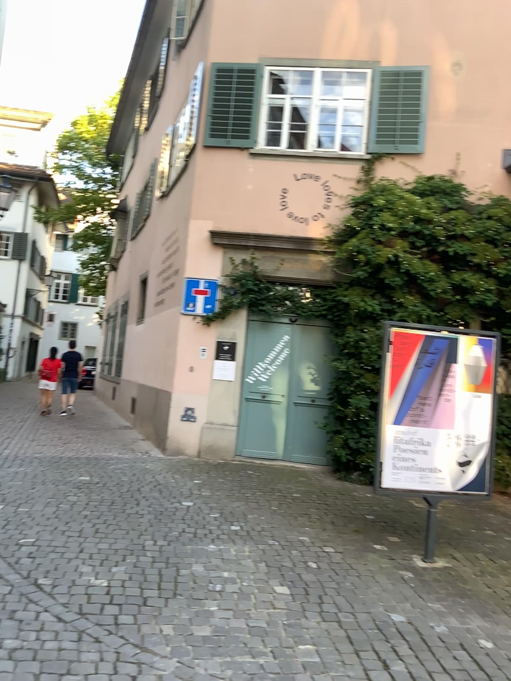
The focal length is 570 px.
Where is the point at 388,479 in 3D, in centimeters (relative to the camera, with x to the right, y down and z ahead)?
(110, 119, 463)

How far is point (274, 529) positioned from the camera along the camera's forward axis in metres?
4.93

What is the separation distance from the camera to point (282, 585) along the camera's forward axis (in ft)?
12.4

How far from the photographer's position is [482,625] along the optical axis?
3504 millimetres

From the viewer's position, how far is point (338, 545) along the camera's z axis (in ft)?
15.4

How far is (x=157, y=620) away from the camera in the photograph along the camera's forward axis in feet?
10.3

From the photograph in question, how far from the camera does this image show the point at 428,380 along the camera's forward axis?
186 inches

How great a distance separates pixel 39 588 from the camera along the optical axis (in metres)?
3.38

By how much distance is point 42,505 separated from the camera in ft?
16.0

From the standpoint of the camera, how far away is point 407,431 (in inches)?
185

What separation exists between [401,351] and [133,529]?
263cm

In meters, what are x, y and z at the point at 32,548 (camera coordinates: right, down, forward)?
(-1.55, 1.50, 3.96)

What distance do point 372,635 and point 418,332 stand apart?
7.91ft

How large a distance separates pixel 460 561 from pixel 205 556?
207 cm

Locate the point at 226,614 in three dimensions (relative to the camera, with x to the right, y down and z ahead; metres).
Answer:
(-0.16, 1.63, 3.29)
